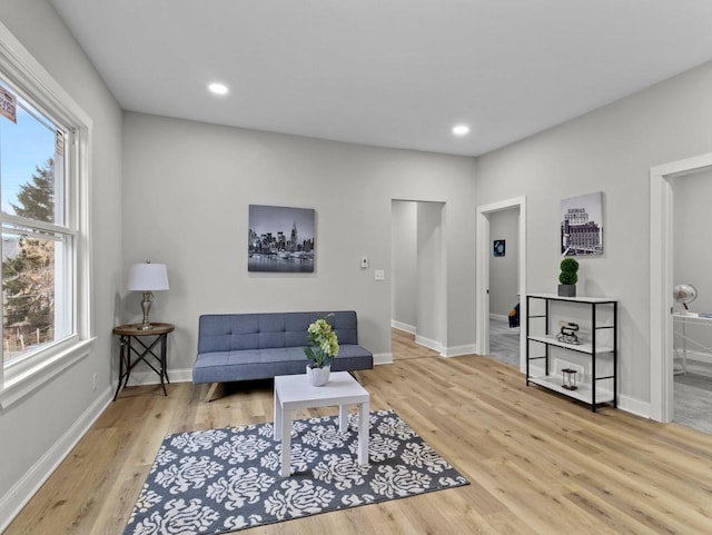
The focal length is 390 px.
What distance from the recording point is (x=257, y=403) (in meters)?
3.56

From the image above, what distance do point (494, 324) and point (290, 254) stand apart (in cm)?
529

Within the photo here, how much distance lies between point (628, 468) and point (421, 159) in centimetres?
396

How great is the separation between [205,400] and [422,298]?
362 centimetres

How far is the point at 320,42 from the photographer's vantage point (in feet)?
8.89

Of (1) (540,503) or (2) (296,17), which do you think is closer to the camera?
(1) (540,503)

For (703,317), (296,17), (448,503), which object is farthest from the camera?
(703,317)

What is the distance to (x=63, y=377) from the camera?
8.26 ft

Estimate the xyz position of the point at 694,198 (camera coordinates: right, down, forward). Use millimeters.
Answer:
(4285, -872, 4875)

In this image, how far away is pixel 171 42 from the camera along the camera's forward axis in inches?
107

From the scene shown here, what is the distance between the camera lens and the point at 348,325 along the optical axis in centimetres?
455

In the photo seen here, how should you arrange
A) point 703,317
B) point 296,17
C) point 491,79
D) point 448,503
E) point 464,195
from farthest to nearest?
point 464,195, point 703,317, point 491,79, point 296,17, point 448,503

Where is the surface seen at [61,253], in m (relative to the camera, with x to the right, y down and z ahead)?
(-2.05, -0.10, 2.68)

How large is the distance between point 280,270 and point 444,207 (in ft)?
8.04

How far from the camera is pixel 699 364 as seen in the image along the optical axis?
4.71 metres

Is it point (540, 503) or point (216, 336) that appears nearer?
point (540, 503)

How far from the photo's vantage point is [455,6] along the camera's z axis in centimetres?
231

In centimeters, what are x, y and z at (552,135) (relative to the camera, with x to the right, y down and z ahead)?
(216, -145, 423)

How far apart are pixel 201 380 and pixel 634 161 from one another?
4.31 m

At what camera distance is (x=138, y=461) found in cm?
246

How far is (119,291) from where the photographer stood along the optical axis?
3.83m

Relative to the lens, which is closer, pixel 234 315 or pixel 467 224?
pixel 234 315

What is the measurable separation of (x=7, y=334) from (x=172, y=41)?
6.98 ft
